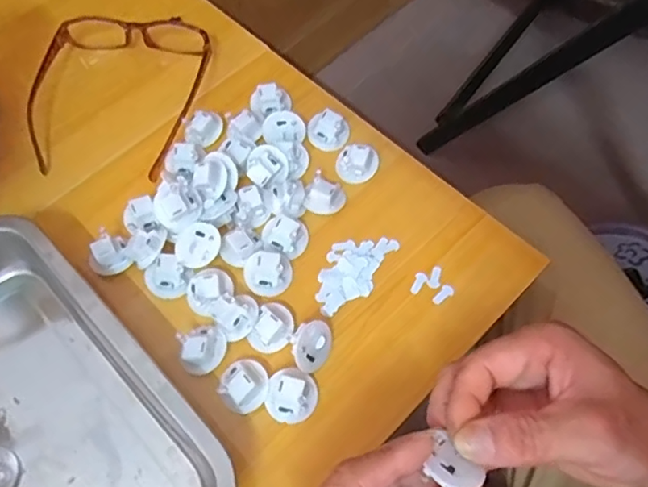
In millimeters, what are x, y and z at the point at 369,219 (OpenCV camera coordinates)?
(34, -18, 409)

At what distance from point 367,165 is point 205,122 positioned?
131mm

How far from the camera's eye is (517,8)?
123.2 cm

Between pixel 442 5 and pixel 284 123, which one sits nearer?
pixel 284 123

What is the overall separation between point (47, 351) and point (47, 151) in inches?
6.74

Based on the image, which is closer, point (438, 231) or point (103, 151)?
point (438, 231)

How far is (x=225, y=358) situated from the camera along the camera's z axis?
0.364 metres

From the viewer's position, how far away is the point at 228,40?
1.622ft

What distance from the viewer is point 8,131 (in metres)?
0.461

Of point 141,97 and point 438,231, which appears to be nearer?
point 438,231

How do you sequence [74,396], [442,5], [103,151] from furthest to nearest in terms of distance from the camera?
[442,5], [103,151], [74,396]

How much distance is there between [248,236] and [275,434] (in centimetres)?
13.1

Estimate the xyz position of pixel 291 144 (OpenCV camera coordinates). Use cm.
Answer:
(-2.4, -7.4, 41.4)

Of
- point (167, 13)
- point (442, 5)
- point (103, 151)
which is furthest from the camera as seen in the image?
point (442, 5)

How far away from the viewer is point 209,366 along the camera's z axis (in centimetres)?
35.4

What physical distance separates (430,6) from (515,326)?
96.6cm

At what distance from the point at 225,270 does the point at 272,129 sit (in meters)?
0.117

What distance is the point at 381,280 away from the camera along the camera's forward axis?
1.257 ft

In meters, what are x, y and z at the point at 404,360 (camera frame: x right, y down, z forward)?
(0.052, 0.076, 0.359)

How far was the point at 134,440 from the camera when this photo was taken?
342mm

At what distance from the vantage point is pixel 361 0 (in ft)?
3.553

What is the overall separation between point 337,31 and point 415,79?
0.836ft

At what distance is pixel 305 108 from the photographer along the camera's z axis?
1.541 ft
